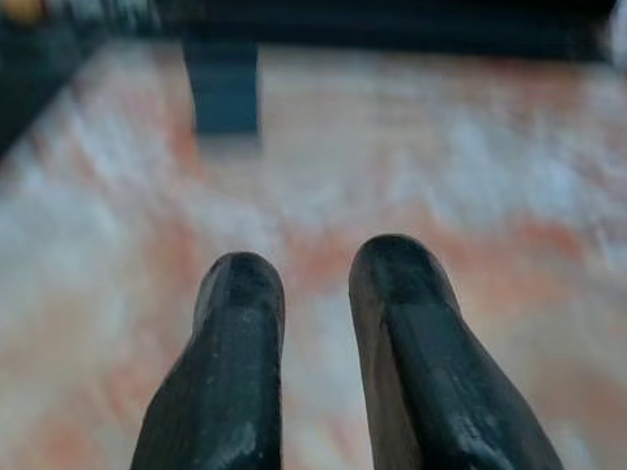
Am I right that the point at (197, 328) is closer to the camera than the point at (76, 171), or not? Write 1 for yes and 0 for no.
1
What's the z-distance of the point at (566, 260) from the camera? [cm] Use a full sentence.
The camera is separated from the point at (566, 260) by 40.2 centimetres.
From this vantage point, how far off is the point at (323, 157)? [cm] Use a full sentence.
Seen from the camera, the point at (323, 157) lies at a depth of 49.3 centimetres.
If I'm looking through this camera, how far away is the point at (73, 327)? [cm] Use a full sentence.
The z-distance from the camera to the point at (73, 327) is 32.1 centimetres.
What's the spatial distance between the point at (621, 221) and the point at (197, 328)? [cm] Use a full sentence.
The straight-line distance between the point at (621, 221) and the point at (197, 328) is 45.4 centimetres.
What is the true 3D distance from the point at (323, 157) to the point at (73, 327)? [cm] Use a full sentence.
The distance separating the point at (323, 157) and the point at (73, 327) is roughly 26.7 centimetres.
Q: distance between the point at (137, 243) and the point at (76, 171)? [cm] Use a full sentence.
Going straight from the point at (137, 243) to the point at (76, 171) covers 12.3 centimetres.
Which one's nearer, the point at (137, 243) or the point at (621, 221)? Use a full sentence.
In this photo, of the point at (137, 243) and the point at (621, 221), the one closer to the camera is the point at (137, 243).
